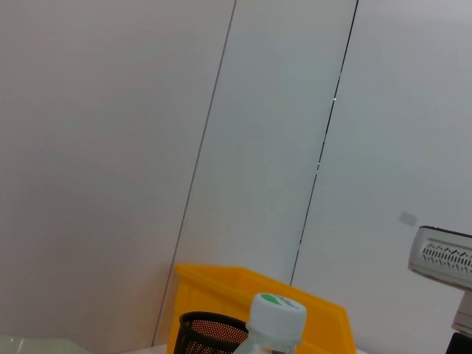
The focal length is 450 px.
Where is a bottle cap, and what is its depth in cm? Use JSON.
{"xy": [276, 314], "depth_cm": 24.5}
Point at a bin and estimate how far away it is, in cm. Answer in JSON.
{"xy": [243, 284], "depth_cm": 68.7}
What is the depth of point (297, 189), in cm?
92.3
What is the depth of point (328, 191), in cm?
96.0
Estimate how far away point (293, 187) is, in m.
0.905
